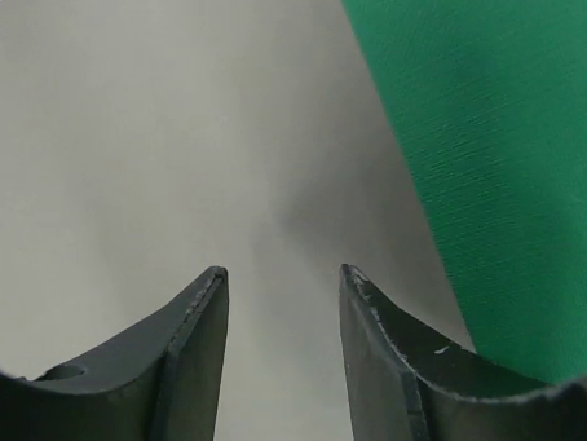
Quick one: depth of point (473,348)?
Around 5.6 in.

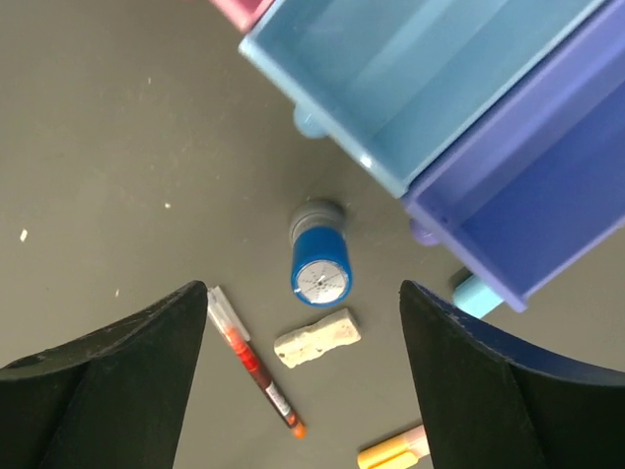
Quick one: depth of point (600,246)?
Around 9.2 in.

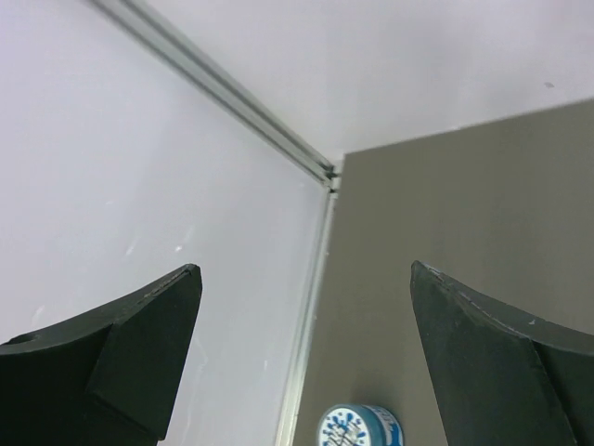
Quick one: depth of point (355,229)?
Around 20.9 in.

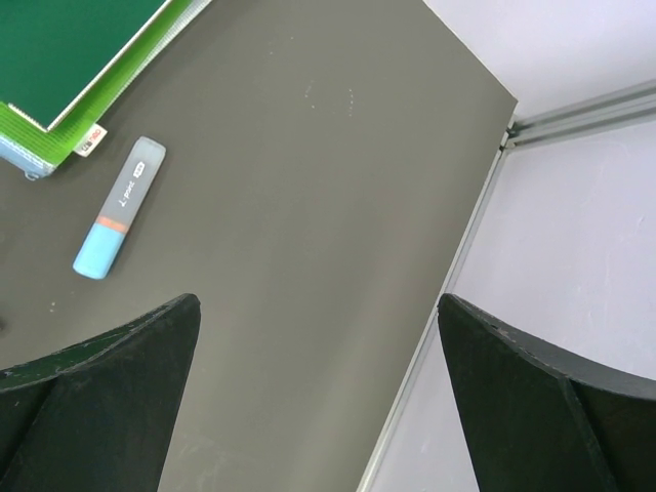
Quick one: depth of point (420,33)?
Around 18.3 in.

